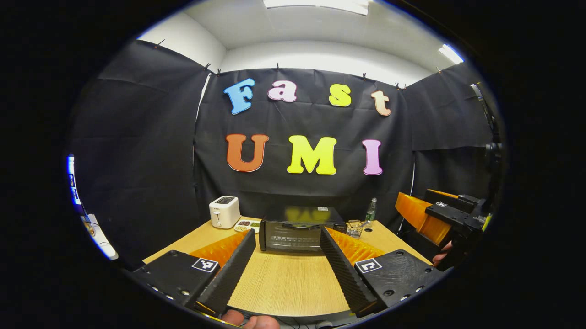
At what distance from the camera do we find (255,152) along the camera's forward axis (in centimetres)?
92.7

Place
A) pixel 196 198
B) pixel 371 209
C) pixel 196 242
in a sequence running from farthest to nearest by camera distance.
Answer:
pixel 196 198 → pixel 371 209 → pixel 196 242

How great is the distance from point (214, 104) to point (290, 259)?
3.898ft

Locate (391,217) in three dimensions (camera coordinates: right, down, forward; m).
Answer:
(0.777, 0.435, 0.888)

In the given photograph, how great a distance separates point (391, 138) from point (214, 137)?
4.233ft

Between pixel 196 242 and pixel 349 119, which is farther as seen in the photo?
pixel 349 119

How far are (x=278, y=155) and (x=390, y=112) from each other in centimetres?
98.7

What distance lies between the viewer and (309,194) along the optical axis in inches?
35.78

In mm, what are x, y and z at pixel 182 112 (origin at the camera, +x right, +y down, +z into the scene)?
(-697, -411, 674)

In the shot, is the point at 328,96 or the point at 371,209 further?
the point at 328,96

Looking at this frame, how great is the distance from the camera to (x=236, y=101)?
92.9cm

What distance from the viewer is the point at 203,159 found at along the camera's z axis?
2.832ft

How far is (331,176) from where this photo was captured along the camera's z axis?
2.995 feet

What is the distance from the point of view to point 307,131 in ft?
3.043

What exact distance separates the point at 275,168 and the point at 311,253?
24.08 inches

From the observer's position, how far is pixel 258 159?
0.926 m

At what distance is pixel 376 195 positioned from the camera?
2.971 ft

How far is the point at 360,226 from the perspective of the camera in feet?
1.934

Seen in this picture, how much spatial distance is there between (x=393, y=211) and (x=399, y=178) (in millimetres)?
288

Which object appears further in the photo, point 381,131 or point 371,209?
point 381,131

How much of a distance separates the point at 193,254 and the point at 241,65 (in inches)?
57.98

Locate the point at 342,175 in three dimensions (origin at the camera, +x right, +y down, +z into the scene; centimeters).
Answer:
(32.6, 4.9, 91.1)

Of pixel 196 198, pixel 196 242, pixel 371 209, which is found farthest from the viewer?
pixel 196 198
